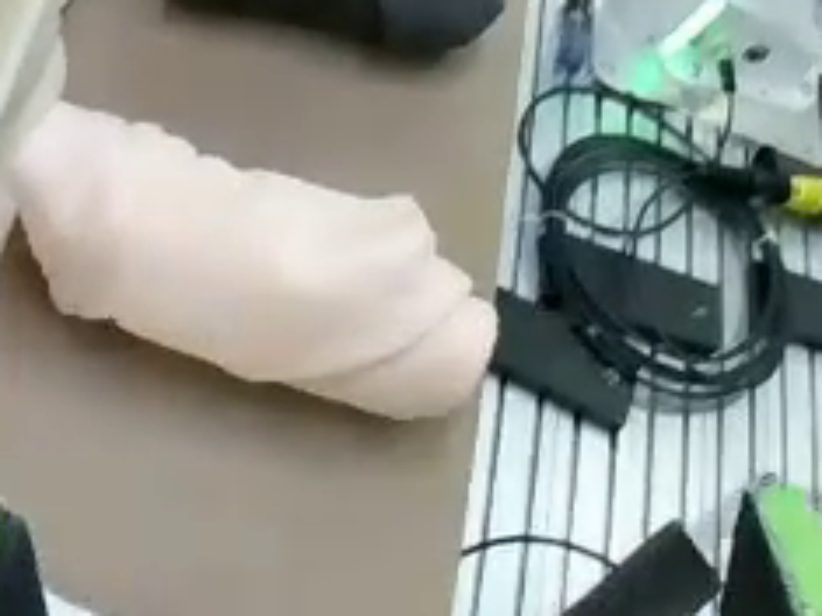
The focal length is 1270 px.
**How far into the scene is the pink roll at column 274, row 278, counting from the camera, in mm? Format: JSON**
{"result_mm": 566}

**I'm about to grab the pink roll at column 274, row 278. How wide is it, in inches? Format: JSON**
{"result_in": 3.7}

